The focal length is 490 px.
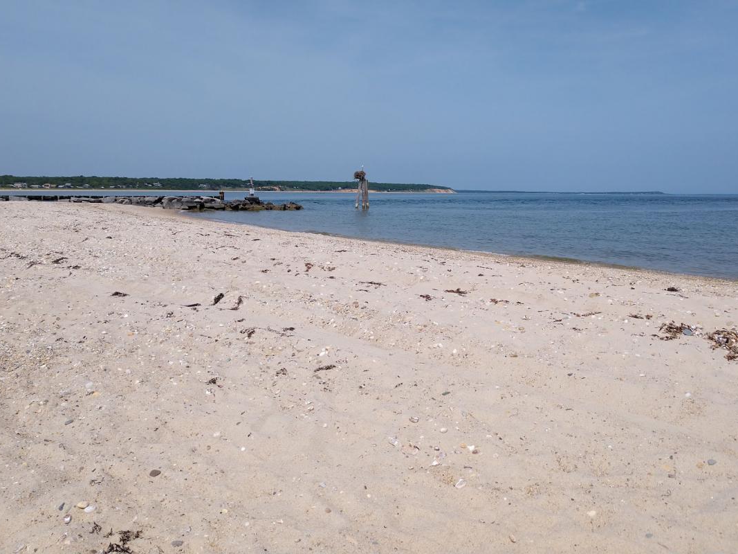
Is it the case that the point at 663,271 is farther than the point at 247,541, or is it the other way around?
the point at 663,271

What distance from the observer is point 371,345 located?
5.29 m

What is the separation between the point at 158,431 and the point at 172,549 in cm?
118

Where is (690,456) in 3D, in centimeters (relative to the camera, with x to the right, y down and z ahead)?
(223, 124, 325)

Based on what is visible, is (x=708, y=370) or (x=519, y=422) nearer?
(x=519, y=422)

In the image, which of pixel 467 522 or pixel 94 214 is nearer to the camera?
pixel 467 522

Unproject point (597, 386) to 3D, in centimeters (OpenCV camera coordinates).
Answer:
(203, 97, 422)

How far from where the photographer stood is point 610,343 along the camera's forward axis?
5.18m

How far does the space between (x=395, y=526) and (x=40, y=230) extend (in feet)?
46.1

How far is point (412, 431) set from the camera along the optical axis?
3607mm

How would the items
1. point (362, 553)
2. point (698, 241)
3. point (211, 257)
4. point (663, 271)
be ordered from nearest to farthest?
point (362, 553)
point (211, 257)
point (663, 271)
point (698, 241)

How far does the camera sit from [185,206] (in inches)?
1523

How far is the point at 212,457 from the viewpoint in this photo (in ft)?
11.0

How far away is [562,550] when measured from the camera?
2.57 metres

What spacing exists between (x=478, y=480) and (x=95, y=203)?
3935cm

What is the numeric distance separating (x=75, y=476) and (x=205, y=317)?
9.43 feet

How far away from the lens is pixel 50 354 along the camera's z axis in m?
4.78

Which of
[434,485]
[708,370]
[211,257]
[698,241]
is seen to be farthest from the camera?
[698,241]

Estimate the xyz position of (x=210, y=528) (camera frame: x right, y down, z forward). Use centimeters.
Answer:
(-87, 138, 275)

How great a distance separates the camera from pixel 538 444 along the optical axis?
135 inches

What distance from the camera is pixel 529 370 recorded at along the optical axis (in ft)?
15.0

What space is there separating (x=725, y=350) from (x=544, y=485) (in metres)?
3.36

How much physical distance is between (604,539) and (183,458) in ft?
8.68
